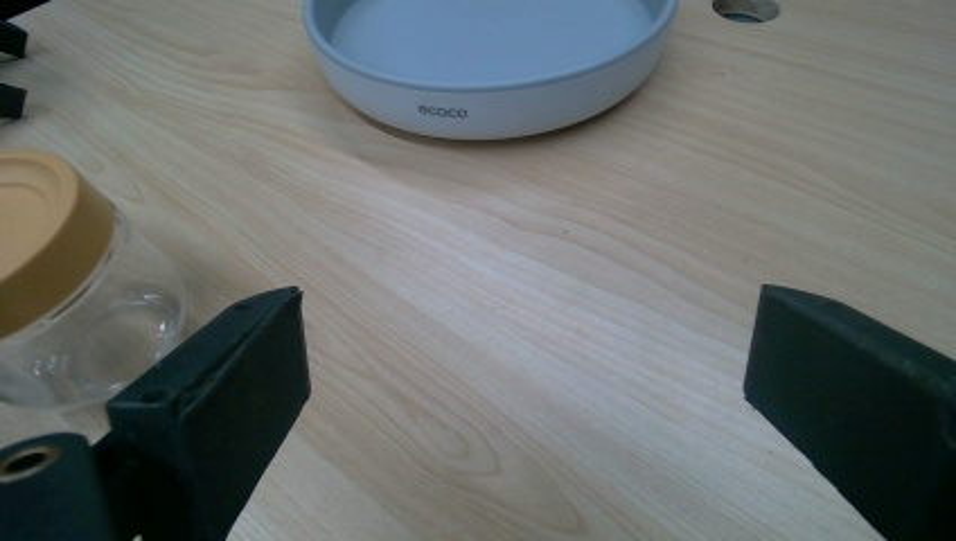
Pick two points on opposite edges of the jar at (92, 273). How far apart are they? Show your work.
Actual span ≈ 8.5 cm
Endpoints: (92, 185), (92, 402)
Span in pixels = 402 - 185 = 217 px
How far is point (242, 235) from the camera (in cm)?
27.1
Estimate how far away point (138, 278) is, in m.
0.195
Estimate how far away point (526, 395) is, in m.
0.207
